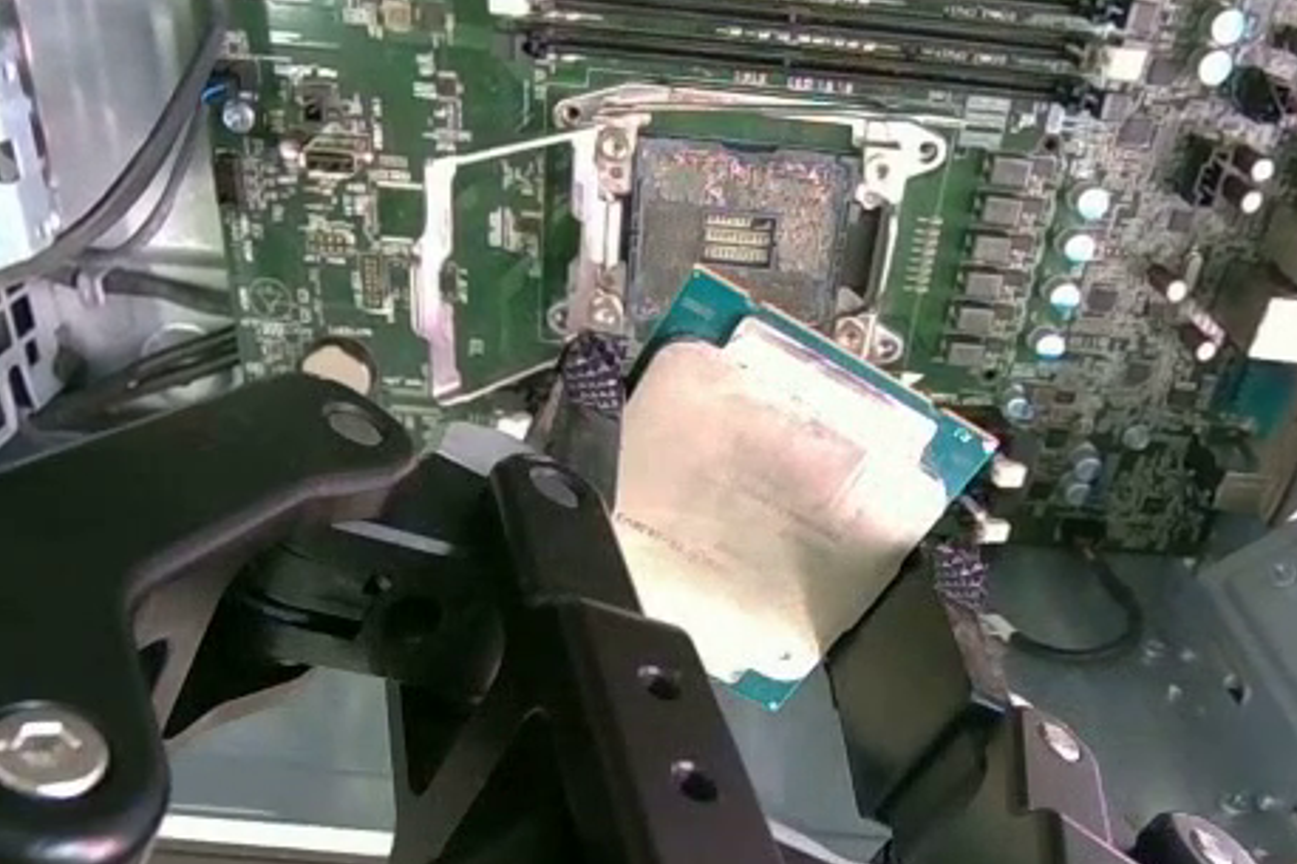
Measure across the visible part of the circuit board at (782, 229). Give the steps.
Actual size ≈ 28.3 cm
Edges: (227, 229), (1258, 229)
Size in pixels = 1258 - 227 = 1031 px
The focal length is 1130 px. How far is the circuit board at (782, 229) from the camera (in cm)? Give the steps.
Distance = focal length * actual size / size in pixels = 1130 * 28.3 / 1031 = 31.0 cm
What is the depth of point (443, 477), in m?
0.114
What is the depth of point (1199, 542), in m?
0.347
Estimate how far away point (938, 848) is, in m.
0.117
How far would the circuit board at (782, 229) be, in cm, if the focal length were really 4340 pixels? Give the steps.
Distance = focal length * actual size / size in pixels = 4340 * 28.3 / 1031 = 119.1 cm
